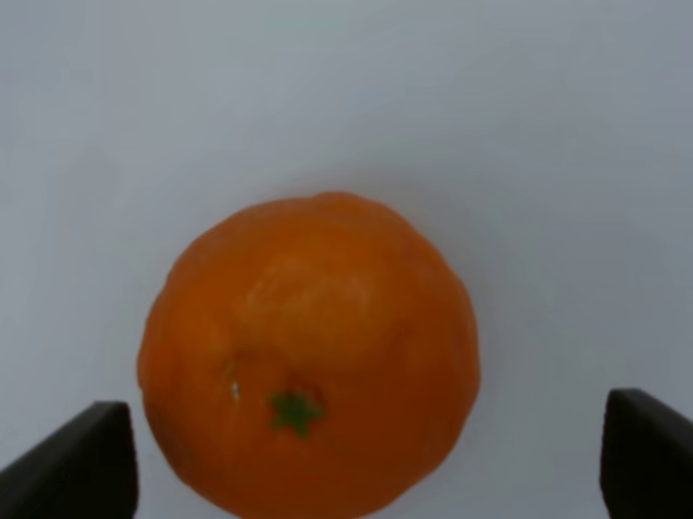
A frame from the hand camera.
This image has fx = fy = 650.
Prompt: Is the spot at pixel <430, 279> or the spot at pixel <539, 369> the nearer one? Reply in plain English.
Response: The nearer to the camera, of the spot at pixel <430, 279> and the spot at pixel <539, 369>, is the spot at pixel <430, 279>.

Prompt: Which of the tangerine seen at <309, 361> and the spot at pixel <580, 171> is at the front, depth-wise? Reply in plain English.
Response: The nearer to the camera, of the tangerine seen at <309, 361> and the spot at pixel <580, 171>, is the tangerine seen at <309, 361>.

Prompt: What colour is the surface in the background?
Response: It's a pale bluish grey.

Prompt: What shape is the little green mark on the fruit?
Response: It's shaped like a small star.

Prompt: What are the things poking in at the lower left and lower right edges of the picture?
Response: The gripper's fingers

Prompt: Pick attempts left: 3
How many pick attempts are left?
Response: 3 attempts

